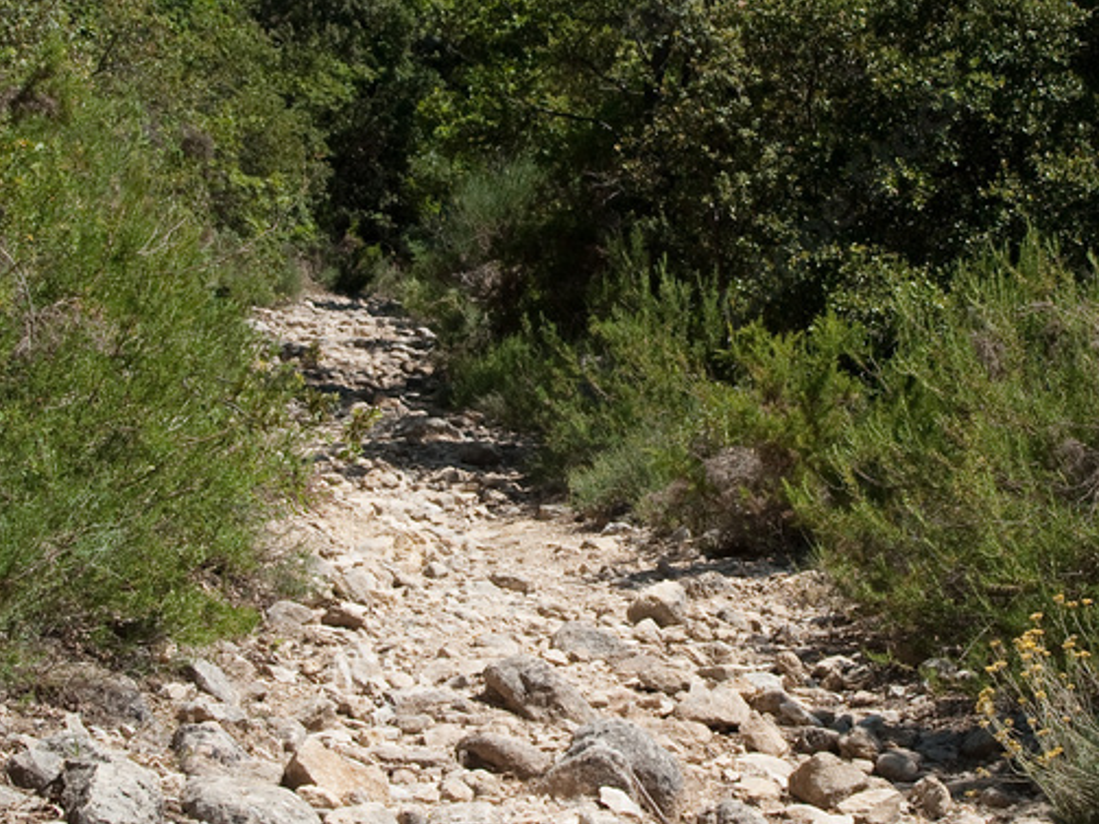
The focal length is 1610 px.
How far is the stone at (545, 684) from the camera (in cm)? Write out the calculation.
Edges: (488, 665), (589, 719)
Actual span ≈ 41.1 cm
Apparent span = √((589 − 488)² + (719 − 665)²) = 115 px
Distance from the camera = focal length × actual span / apparent span = 1610 × 41.1 / 115 = 575.4 cm
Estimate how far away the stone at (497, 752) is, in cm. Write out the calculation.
Edges: (455, 745), (551, 764)
Actual span ≈ 30.7 cm
Apparent span = √((551 − 455)² + (764 − 745)²) = 98 px
Distance from the camera = focal length × actual span / apparent span = 1610 × 30.7 / 98 = 504.4 cm
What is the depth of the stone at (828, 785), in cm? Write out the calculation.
Edges: (788, 781), (869, 781)
Actual span ≈ 27.6 cm
Apparent span = 869 − 788 = 81 px
Distance from the camera = focal length × actual span / apparent span = 1610 × 27.6 / 81 = 548.6 cm
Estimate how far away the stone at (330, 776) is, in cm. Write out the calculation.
Edges: (291, 757), (389, 801)
Actual span ≈ 30.9 cm
Apparent span = √((389 − 291)² + (801 − 757)²) = 107 px
Distance from the camera = focal length × actual span / apparent span = 1610 × 30.9 / 107 = 464.9 cm
